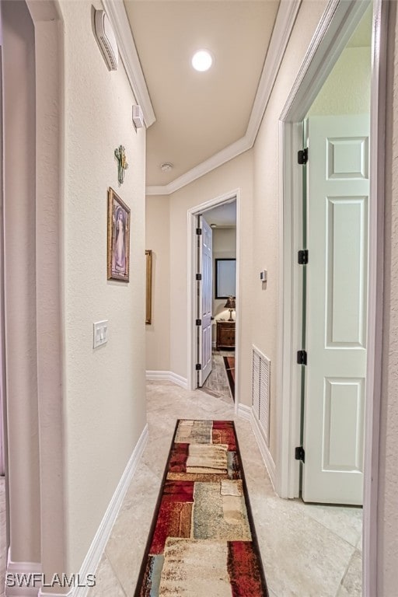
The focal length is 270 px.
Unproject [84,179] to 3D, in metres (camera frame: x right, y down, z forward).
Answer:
(-0.48, -0.50, 1.16)

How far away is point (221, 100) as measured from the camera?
2.19m

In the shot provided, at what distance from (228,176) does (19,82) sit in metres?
2.27

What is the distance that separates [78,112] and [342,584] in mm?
2242

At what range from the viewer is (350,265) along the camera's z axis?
1.53 metres

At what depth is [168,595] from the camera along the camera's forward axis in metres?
1.11

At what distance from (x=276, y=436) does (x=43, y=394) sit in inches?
54.9

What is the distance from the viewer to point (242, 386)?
283 centimetres

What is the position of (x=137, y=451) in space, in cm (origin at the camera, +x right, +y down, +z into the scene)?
(-45, 112, 200)

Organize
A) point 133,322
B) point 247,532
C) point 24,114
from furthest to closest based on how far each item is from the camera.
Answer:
point 133,322
point 247,532
point 24,114

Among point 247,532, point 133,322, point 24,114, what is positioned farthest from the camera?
point 133,322

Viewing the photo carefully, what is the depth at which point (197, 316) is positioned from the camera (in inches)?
142

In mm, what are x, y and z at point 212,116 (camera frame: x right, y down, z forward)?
(118, -1577, 2367)

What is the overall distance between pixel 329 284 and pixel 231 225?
4.55 metres

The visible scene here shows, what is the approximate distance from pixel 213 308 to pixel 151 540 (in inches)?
197

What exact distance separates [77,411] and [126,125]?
5.61 feet

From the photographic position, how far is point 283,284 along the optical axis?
5.36 feet

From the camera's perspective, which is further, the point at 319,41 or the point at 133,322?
the point at 133,322

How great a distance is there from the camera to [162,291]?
156 inches

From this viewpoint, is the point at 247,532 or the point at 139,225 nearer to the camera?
the point at 247,532

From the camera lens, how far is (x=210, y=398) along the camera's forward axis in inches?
130

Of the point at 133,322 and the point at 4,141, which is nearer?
the point at 4,141

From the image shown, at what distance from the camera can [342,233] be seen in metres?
1.53
